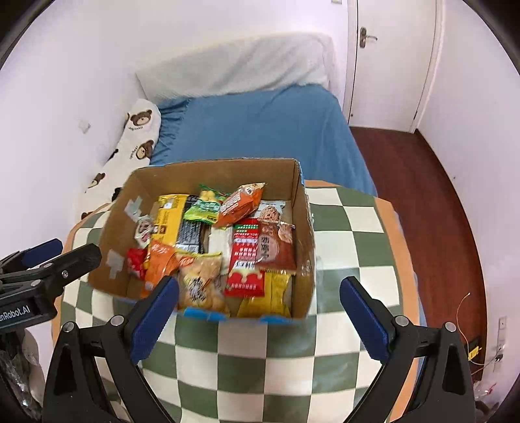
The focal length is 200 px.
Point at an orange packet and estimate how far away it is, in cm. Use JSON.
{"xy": [244, 200], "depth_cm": 30.1}
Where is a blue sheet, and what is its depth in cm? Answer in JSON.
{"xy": [296, 122], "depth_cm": 99.9}
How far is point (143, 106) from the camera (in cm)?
110.8
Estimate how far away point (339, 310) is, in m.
0.284
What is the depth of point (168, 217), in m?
0.348
